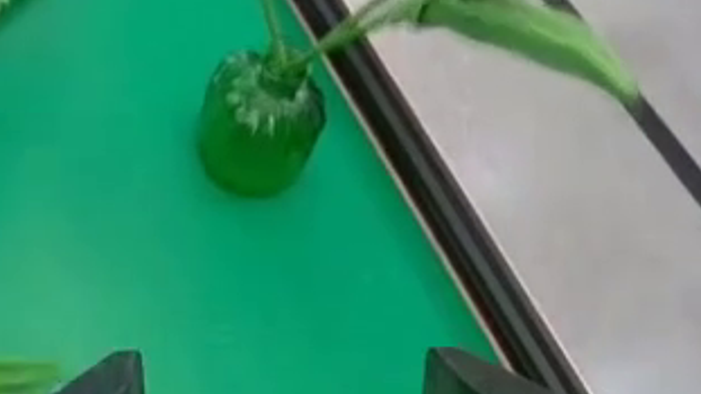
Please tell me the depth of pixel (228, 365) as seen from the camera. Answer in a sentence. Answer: Its depth is about 14.6 inches.
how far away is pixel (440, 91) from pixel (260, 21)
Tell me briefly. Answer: 47.9 inches or so.
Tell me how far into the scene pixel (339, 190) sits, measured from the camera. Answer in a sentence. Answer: Pixel (339, 190) sits about 17.6 inches away.
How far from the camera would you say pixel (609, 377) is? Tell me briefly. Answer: About 57.5 inches.
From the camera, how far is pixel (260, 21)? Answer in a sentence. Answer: I'd estimate 19.3 inches.
